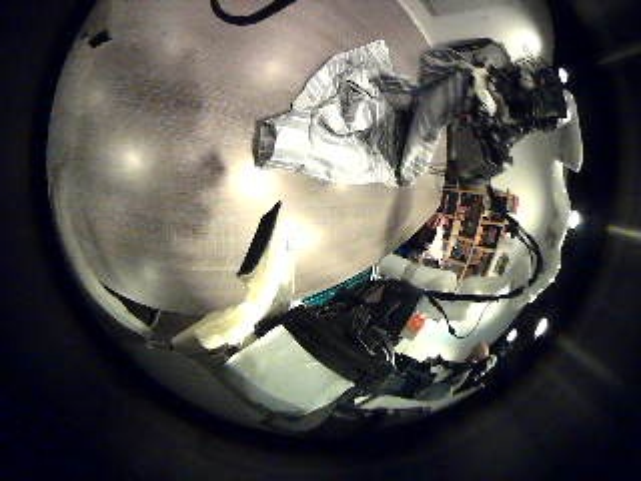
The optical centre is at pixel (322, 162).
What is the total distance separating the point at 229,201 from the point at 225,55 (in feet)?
0.61

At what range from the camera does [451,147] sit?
2.00m

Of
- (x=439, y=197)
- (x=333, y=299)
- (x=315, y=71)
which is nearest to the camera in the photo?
(x=315, y=71)

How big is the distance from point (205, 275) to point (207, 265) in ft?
0.06

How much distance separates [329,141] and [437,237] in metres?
1.96

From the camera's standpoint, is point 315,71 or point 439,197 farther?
point 439,197

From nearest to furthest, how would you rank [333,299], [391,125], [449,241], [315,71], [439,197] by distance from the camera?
1. [315,71]
2. [391,125]
3. [333,299]
4. [439,197]
5. [449,241]

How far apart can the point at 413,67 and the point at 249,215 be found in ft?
2.36

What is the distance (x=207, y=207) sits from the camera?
0.15 meters

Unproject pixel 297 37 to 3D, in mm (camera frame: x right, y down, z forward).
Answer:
(-42, -207, 202)

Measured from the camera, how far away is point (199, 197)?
14.2 centimetres

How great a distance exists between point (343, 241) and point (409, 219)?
0.34m

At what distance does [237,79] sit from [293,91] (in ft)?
0.26

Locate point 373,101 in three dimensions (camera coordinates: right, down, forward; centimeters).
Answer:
(9.4, -11.4, 26.3)

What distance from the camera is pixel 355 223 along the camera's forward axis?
0.991ft

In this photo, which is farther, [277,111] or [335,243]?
[335,243]

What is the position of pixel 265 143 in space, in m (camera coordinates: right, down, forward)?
(-0.072, -0.024, 0.181)

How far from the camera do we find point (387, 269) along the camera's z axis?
1.575 ft

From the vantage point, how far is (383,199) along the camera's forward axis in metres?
0.36

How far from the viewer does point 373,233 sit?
13.63 inches

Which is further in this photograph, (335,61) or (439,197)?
(439,197)

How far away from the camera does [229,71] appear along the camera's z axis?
15.2 cm

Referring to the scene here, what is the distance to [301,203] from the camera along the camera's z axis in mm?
223
